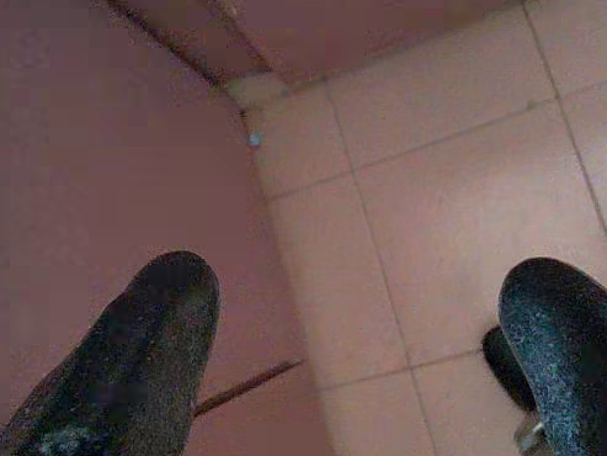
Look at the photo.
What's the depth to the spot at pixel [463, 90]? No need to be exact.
28 inches
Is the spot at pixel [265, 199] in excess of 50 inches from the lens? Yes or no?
No
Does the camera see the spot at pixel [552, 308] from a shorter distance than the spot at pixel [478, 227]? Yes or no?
Yes
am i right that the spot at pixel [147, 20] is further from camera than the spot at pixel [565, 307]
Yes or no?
Yes
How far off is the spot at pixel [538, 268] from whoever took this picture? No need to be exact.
4 inches
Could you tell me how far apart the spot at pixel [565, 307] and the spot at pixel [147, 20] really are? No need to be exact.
24 inches
